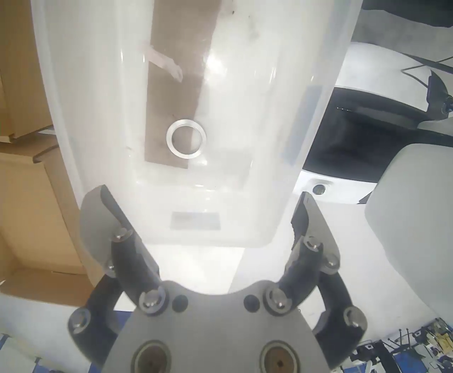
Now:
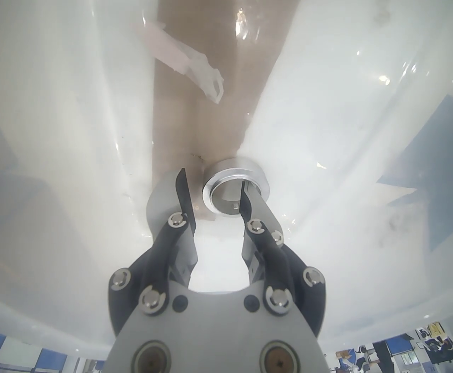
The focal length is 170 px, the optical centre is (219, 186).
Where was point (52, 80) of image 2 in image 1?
[94, 72]
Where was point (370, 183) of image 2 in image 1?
[284, 133]
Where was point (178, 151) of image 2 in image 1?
[161, 113]
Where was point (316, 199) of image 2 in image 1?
[252, 147]
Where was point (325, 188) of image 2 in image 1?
[255, 138]
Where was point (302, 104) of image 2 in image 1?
[225, 82]
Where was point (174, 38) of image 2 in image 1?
[157, 51]
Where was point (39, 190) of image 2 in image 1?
[69, 148]
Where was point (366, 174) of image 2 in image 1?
[278, 126]
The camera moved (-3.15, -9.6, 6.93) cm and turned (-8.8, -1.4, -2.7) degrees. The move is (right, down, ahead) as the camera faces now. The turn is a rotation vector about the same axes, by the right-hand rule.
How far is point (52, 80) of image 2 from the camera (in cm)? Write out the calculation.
In image 1: (94, 72)
Lens distortion: too large to triangulate
Depth by eye ≈ 8.8 cm
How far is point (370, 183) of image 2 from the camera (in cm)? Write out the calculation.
In image 1: (284, 133)
Lens distortion: too large to triangulate
Depth by eye ≈ 13.6 cm
